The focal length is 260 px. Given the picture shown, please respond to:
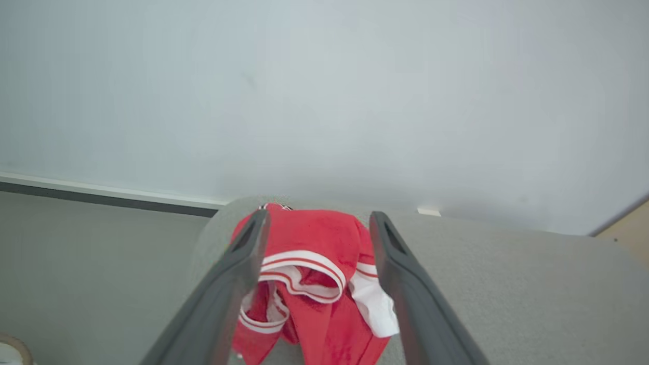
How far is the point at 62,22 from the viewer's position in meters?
0.42

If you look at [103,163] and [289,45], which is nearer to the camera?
[289,45]

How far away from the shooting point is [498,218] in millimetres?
687

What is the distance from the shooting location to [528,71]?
45.7 centimetres

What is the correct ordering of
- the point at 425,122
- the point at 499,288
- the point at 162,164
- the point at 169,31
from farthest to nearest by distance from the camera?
the point at 162,164
the point at 425,122
the point at 169,31
the point at 499,288

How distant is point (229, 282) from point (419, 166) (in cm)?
58.2

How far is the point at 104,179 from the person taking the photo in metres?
0.64

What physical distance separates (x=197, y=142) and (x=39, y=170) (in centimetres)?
46.8

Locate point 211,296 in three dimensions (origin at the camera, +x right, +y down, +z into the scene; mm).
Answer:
(-30, 30, 64)

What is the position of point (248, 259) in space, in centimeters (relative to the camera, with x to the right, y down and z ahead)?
(-2.5, 2.5, 8.0)

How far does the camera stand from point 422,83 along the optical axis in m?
0.48

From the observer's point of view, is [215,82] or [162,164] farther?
[162,164]

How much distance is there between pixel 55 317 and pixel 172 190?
0.36m

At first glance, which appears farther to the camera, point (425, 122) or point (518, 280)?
point (425, 122)

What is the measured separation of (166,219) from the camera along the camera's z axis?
0.74 metres

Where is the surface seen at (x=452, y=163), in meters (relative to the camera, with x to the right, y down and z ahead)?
(0.293, -0.043, 0.585)

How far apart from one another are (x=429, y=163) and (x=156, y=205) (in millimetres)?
725

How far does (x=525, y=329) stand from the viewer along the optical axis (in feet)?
1.00

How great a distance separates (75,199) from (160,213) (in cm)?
22.1

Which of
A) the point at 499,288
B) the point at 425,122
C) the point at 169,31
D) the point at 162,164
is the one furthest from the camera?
the point at 162,164

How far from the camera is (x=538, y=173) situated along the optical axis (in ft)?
1.92

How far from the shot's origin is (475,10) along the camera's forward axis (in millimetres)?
408

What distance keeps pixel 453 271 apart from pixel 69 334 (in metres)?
0.75
